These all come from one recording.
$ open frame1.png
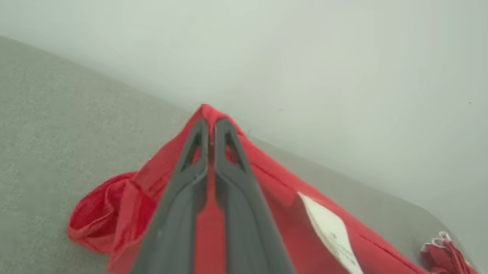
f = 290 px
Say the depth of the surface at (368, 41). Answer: Looking through the camera, the surface at (368, 41) is about 586 millimeters away.
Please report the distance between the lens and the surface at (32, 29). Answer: The distance from the camera to the surface at (32, 29) is 508 millimeters.
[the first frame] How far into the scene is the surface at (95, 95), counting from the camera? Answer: The camera is separated from the surface at (95, 95) by 383 millimeters.
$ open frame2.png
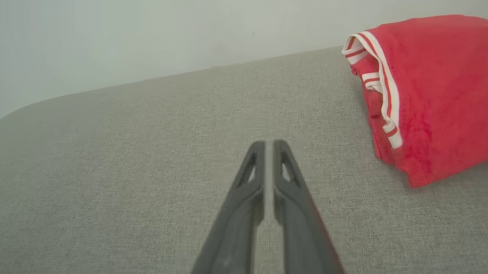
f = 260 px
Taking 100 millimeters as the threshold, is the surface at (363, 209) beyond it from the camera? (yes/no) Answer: Yes
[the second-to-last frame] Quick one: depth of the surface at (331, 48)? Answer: The picture puts the surface at (331, 48) at a depth of 590 millimeters.
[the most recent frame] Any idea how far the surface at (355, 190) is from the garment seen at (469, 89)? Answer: The garment seen at (469, 89) lies at a distance from the surface at (355, 190) of about 112 millimeters.
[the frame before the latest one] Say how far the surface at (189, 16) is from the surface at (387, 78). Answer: The segment joining the surface at (189, 16) and the surface at (387, 78) has a length of 443 millimeters.
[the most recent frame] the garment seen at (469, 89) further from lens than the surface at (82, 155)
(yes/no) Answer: No
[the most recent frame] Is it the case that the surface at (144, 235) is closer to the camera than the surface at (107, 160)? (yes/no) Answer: Yes
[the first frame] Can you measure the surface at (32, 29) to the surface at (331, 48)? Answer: Measured in 3D, the distance from the surface at (32, 29) to the surface at (331, 48) is 614 millimeters.
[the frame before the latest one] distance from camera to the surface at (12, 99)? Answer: From the lens, the surface at (12, 99) is about 302 millimeters away.
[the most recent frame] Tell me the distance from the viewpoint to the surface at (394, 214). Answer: Looking through the camera, the surface at (394, 214) is about 177 millimeters away.
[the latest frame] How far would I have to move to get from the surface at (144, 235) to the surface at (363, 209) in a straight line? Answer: Measured point to point, the surface at (144, 235) and the surface at (363, 209) are 179 millimeters apart.
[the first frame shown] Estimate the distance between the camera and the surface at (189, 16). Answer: The distance between the camera and the surface at (189, 16) comes out to 522 millimeters.
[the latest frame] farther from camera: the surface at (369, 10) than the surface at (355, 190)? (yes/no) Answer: Yes
